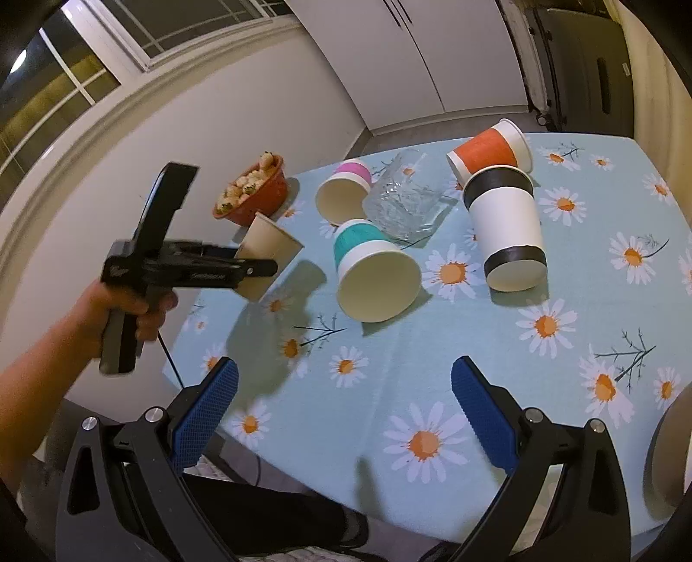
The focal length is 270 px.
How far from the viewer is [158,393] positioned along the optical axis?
23.92 inches

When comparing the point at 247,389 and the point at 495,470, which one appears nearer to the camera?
the point at 495,470

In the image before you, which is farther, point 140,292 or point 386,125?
point 386,125

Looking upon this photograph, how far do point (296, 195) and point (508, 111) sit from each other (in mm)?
1396

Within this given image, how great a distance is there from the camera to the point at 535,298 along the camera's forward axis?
0.598 ft

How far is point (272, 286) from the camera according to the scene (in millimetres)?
370

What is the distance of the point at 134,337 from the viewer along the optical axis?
196 mm

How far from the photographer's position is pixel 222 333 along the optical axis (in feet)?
1.212

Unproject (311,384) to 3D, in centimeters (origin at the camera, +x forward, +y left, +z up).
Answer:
(24.8, 3.1, -9.6)

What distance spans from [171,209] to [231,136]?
0.810 metres

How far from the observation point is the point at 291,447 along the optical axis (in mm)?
216

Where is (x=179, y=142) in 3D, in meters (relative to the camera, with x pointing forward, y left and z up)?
(0.624, 0.510, 0.454)

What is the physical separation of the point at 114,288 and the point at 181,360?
0.939 feet

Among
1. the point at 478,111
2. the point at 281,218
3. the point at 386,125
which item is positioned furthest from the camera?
the point at 386,125

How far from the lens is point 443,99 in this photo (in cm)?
113.4

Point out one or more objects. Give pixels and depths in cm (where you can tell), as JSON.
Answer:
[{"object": "window", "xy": [65, 78]}, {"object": "pale blue daisy-patterned tablecloth", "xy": [498, 359], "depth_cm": 17.6}]

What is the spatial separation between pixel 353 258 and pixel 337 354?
10.0cm

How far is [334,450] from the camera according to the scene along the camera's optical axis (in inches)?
7.75
